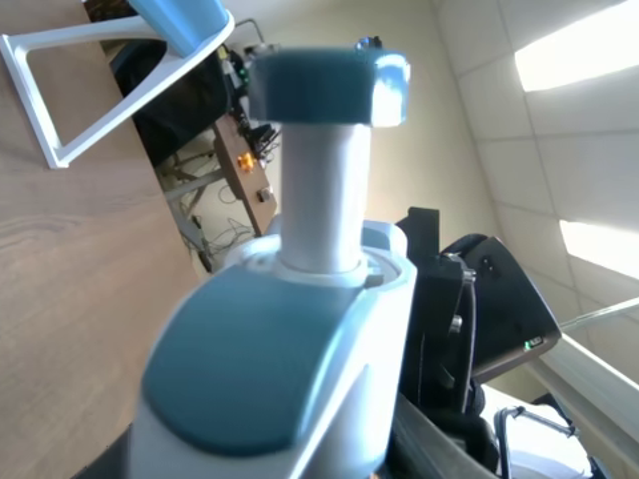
measured depth of point (x=577, y=136) (meters) = 2.99
measured depth of point (x=123, y=129) (meters) = 0.80
measured depth of point (x=575, y=97) (meters) = 2.86
measured depth of point (x=635, y=357) (meters) = 3.28
measured depth of point (x=209, y=180) (meters) = 2.82
measured depth of point (x=21, y=230) (meters) = 0.42
range to point (x=625, y=333) (meters) = 3.29
